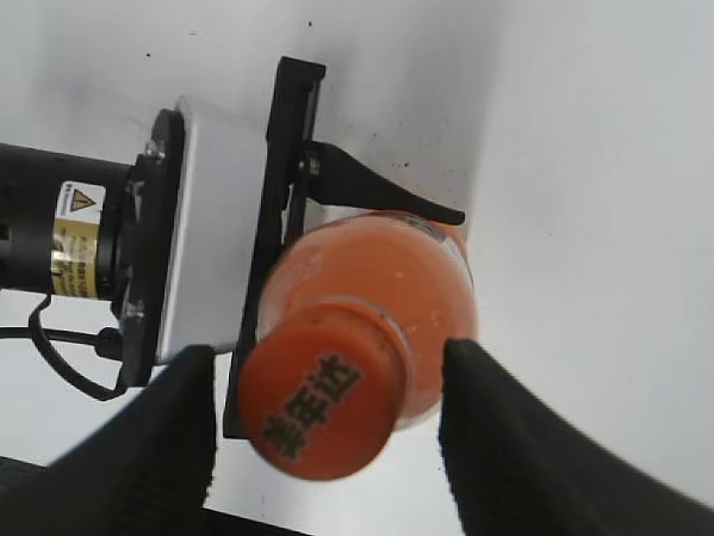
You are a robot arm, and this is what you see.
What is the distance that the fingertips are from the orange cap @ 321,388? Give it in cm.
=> around 1.9 centimetres
